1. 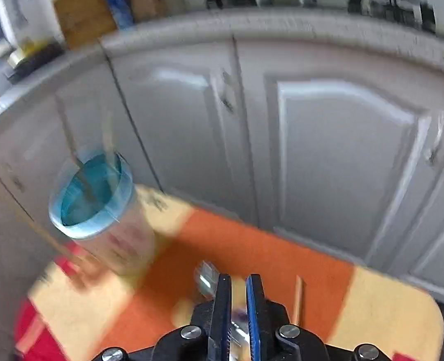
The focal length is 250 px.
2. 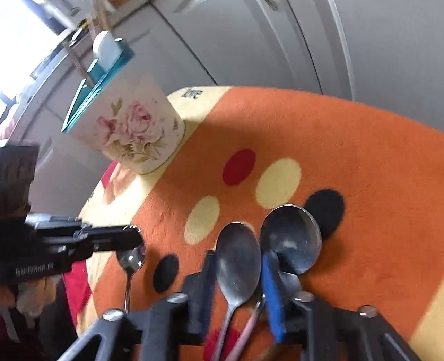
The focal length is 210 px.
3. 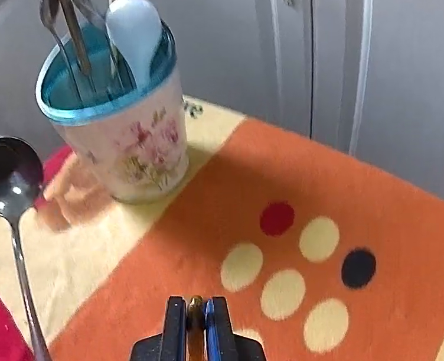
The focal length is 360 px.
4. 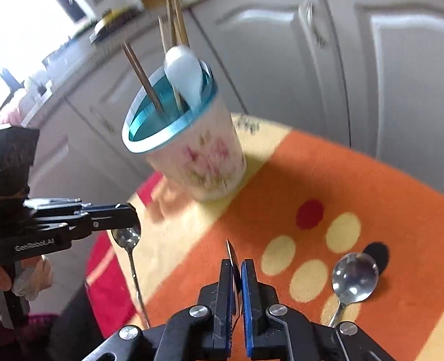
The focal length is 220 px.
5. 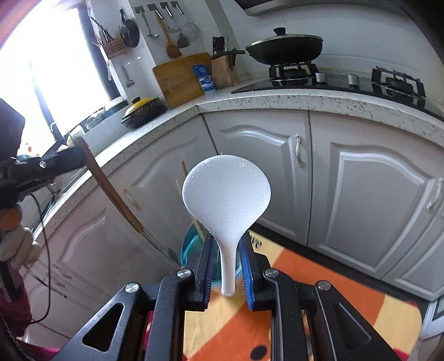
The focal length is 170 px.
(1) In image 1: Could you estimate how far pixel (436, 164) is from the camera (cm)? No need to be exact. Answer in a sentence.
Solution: The distance between the camera and pixel (436, 164) comes out to 36 centimetres.
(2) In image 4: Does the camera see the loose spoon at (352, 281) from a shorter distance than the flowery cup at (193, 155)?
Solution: Yes.
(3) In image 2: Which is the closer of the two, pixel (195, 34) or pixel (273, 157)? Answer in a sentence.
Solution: Out of pixel (195, 34) and pixel (273, 157), closest to the camera is pixel (273, 157).
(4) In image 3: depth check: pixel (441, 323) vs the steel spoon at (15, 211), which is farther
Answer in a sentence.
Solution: Ranking pixel (441, 323) and the steel spoon at (15, 211) by depth, the farther comes out as pixel (441, 323).
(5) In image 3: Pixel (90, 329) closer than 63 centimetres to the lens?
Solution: Yes.
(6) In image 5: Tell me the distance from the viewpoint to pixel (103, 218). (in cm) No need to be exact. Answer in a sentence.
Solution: Pixel (103, 218) is at a depth of 51 centimetres.
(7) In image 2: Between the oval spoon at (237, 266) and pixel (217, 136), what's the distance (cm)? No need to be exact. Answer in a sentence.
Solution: Going straight from the oval spoon at (237, 266) to pixel (217, 136) covers 13 centimetres.
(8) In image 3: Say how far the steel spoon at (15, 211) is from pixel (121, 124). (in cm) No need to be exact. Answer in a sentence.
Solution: Pixel (121, 124) lies at a distance from the steel spoon at (15, 211) of about 11 centimetres.
